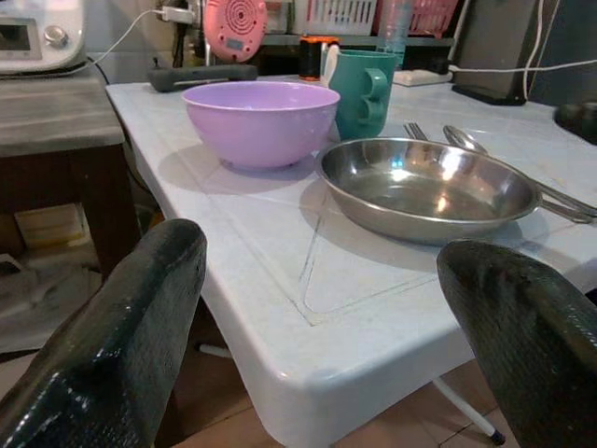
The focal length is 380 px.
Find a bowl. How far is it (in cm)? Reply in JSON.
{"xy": [262, 117], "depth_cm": 28.9}
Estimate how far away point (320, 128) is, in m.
0.32
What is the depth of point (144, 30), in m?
0.98
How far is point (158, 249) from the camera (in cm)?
7.9
